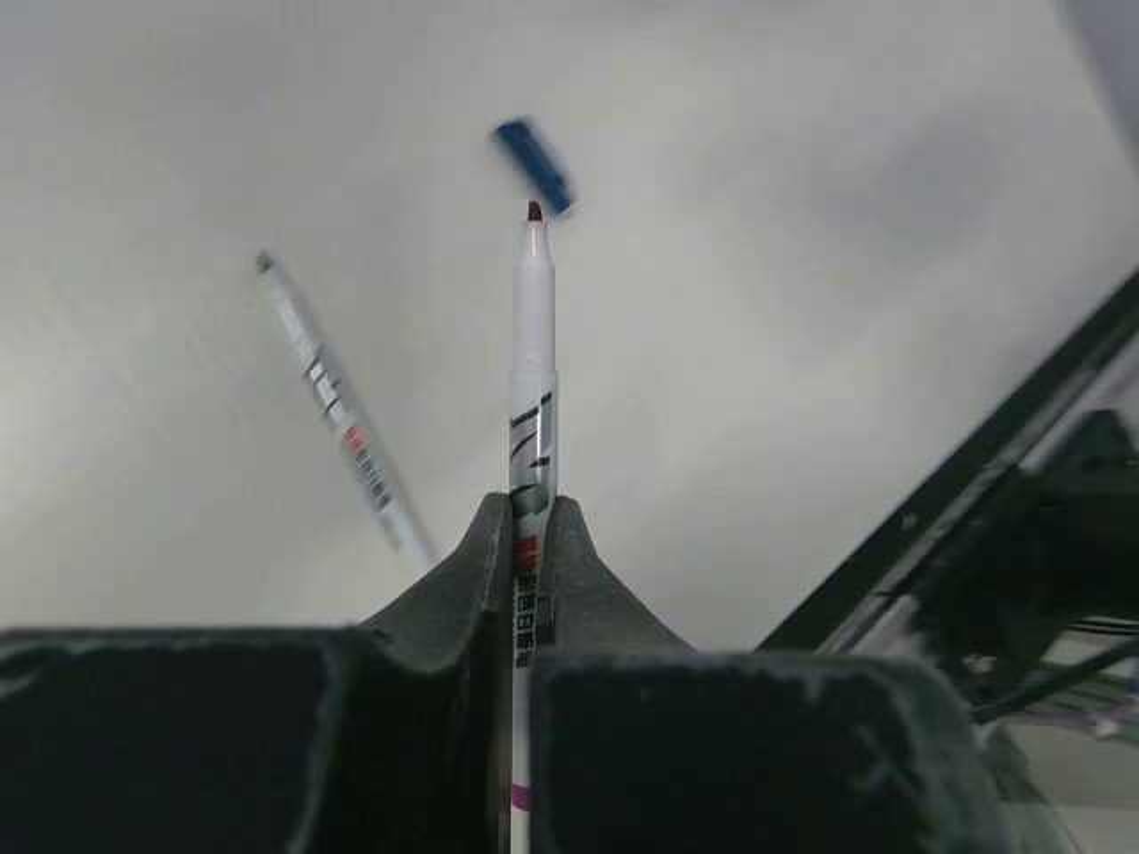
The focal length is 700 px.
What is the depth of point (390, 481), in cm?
25.0
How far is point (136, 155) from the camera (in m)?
0.231
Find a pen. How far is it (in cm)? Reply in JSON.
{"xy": [533, 356], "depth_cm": 13.7}
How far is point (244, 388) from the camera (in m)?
0.236
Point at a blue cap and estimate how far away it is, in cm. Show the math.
Pixel: (534, 166)
Edges: (506, 123), (569, 207)
Apparent span = √((569 − 506)² + (207 − 123)²) = 105 px
Physical span ≈ 4.1 cm
Distance = focal length × physical span ÷ apparent span = 700 × 4.1 ÷ 105 = 27.3 cm
